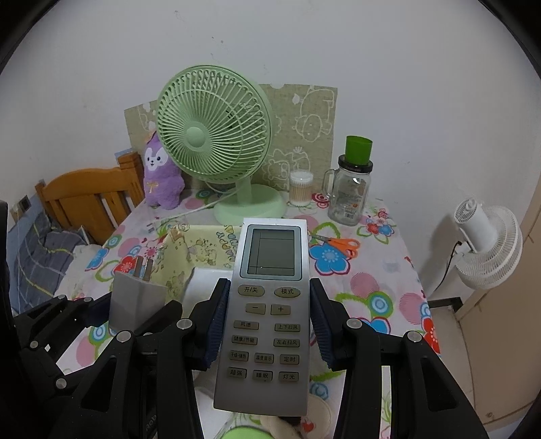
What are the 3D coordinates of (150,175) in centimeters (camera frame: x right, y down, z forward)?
(-30.5, -14.3, 46.2)

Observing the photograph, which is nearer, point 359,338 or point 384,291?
point 359,338

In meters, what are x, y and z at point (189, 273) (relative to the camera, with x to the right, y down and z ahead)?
(-0.132, 0.069, 0.323)

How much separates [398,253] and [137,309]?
0.43 metres

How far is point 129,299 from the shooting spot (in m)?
0.11

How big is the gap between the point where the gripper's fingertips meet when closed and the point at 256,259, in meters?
0.02

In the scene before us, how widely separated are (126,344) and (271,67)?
0.52m

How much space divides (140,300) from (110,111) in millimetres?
678

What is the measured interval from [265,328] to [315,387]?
18.8 cm

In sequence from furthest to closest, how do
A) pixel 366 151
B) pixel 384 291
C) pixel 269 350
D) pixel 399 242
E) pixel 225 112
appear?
pixel 399 242 > pixel 366 151 > pixel 384 291 > pixel 225 112 > pixel 269 350

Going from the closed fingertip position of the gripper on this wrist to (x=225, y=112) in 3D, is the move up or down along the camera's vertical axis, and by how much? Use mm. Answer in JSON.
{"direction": "up", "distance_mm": 199}

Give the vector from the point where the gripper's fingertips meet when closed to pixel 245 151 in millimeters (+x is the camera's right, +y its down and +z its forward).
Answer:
(-36, -156, 167)

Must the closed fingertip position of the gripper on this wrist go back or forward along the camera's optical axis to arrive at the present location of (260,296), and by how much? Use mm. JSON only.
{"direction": "back", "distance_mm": 25}

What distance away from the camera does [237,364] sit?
8.2 cm

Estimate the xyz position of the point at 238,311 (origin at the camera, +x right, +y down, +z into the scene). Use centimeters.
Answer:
(-1.5, 4.1, 10.0)

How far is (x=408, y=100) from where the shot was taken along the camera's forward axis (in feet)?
1.16

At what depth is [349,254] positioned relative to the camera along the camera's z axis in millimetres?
371

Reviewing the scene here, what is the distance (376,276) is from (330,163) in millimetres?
311

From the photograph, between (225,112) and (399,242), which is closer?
(225,112)

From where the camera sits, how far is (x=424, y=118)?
37.1cm

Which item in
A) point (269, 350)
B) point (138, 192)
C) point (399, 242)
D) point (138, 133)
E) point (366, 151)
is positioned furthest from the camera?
point (138, 192)

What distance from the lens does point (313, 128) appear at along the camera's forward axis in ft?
1.48

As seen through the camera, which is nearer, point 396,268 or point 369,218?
point 396,268

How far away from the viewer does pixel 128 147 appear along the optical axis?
1.684 ft

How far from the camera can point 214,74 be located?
222 mm

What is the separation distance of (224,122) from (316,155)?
11.95 inches

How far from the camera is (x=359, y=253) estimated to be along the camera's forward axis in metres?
0.37
